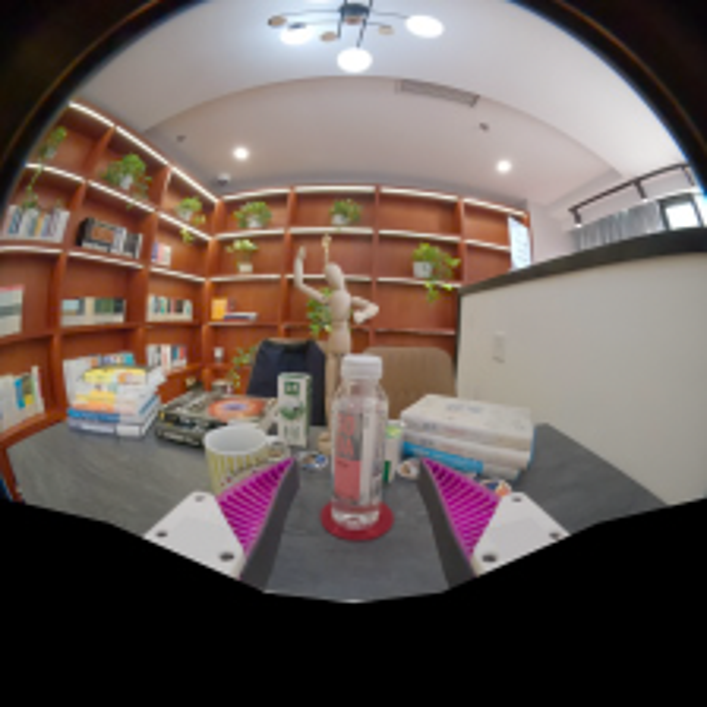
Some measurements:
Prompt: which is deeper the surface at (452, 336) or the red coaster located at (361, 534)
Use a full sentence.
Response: Of the surface at (452, 336) and the red coaster located at (361, 534), the one with the larger depth is the surface at (452, 336).

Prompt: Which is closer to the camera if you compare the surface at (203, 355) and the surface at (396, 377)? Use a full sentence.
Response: From the camera's viewpoint, the closer of the surface at (203, 355) and the surface at (396, 377) is the surface at (396, 377).

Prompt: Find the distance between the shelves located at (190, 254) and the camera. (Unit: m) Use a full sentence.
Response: The shelves located at (190, 254) appear at a camera distance of 2.22 m.

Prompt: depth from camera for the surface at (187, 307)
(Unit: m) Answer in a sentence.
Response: The distance from the camera to the surface at (187, 307) comes out to 2.21 m.

